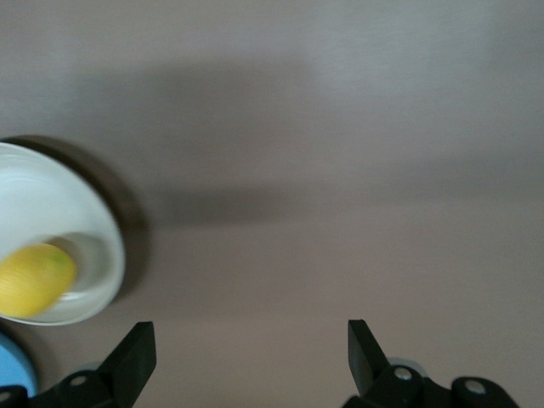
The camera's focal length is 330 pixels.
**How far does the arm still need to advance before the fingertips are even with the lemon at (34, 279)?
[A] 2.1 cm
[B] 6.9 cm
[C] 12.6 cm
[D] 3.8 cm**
C

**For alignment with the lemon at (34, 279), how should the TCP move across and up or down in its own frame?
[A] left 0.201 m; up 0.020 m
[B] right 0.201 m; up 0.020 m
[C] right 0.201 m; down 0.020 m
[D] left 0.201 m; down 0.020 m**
D

